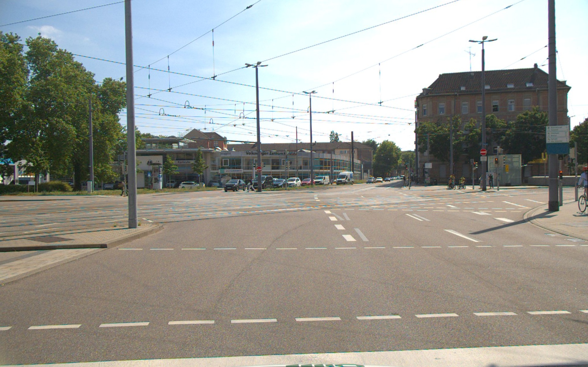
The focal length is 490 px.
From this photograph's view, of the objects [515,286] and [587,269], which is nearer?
[515,286]

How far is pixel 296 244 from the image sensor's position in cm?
1205

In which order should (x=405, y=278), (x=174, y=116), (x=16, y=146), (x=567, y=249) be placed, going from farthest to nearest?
(x=16, y=146) → (x=174, y=116) → (x=567, y=249) → (x=405, y=278)

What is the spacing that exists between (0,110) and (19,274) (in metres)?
58.7

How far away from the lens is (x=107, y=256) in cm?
1001

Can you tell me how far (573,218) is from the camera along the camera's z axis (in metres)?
18.4

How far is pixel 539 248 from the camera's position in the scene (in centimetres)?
1157

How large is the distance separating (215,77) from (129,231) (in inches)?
364

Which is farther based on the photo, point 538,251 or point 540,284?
point 538,251

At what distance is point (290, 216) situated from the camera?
20.0 metres

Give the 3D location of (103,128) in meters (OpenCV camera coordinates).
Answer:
(-28.27, -7.24, 71.61)

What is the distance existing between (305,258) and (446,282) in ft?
10.2

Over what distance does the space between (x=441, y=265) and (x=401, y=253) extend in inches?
63.7

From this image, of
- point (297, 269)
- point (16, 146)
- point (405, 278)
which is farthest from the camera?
point (16, 146)

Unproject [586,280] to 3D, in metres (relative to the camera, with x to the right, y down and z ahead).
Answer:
(4.48, 1.49, 7.70)

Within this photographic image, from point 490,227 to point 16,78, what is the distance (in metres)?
56.1

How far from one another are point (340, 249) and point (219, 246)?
283cm

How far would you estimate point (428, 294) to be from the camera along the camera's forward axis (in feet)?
21.9

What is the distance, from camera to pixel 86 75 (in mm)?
79839

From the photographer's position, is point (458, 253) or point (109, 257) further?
point (458, 253)

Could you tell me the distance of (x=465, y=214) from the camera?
69.9 feet

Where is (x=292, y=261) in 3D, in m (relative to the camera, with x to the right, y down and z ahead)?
(-0.11, 1.47, 9.37)

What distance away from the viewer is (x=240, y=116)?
107ft
